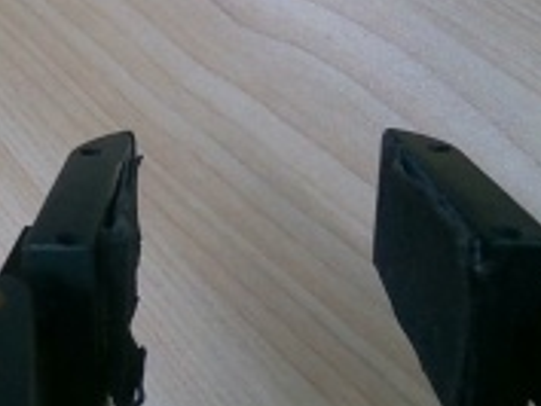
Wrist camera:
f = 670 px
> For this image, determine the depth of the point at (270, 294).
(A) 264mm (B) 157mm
(B)
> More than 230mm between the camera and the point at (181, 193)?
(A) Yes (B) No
(B)
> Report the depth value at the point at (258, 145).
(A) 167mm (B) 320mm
(A)
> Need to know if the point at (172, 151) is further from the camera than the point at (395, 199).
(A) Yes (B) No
(A)
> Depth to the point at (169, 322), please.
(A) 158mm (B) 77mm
(A)
